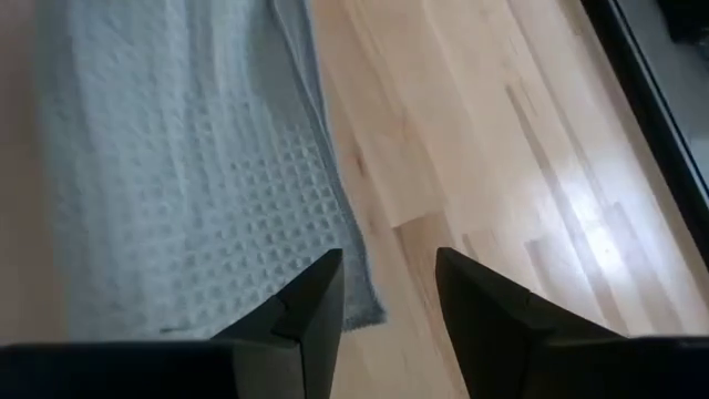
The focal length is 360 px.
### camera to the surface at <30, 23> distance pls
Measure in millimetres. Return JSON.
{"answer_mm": 161}

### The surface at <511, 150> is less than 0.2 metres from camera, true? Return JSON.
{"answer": false}

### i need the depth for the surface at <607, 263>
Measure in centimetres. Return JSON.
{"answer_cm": 26.6}

